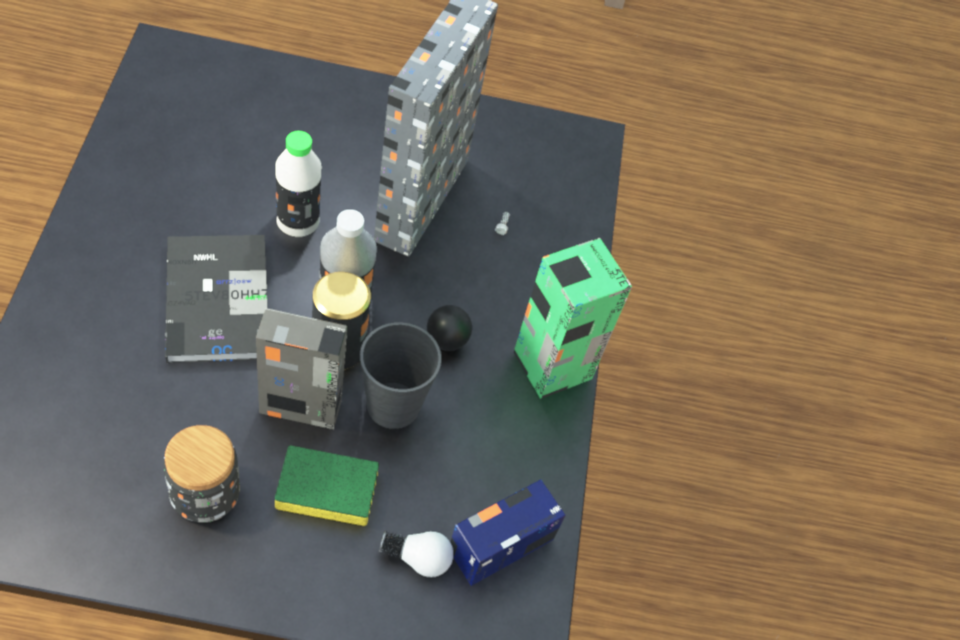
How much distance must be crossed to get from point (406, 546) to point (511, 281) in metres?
0.41

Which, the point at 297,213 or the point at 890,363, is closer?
the point at 297,213

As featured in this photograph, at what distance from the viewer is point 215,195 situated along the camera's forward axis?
153.0cm

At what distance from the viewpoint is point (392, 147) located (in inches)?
53.69

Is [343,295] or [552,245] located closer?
[343,295]

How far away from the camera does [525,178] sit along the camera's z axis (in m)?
1.62

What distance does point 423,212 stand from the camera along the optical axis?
58.51 inches

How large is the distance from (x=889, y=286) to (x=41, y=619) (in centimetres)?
187.8

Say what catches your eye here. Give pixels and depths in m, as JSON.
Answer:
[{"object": "bulb", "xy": [421, 551], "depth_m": 1.253}, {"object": "jar", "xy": [202, 473], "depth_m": 1.213}]

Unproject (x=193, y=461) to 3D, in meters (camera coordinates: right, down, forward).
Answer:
(-0.301, 0.149, 1.219)

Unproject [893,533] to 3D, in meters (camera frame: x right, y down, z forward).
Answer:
(0.809, 0.418, 2.269)

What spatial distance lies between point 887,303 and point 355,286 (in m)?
1.63

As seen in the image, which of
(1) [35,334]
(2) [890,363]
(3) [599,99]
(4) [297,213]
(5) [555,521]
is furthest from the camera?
(3) [599,99]

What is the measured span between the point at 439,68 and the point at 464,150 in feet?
0.86

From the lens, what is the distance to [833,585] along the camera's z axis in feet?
7.19

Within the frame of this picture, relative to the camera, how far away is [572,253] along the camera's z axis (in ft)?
4.25

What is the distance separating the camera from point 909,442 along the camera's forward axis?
7.838 feet

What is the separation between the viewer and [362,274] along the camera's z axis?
1365mm
